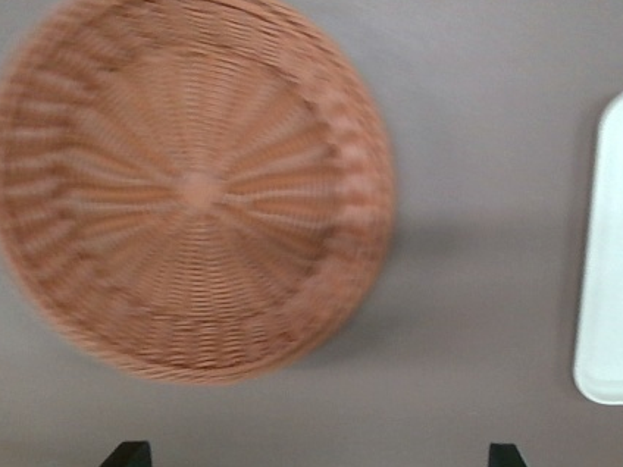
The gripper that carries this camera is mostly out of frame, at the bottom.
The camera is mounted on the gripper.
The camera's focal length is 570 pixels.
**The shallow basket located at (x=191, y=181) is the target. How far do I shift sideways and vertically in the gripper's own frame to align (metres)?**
0.124 metres left and 0.073 metres up.

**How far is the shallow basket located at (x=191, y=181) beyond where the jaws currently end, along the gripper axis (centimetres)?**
~30.0 centimetres.

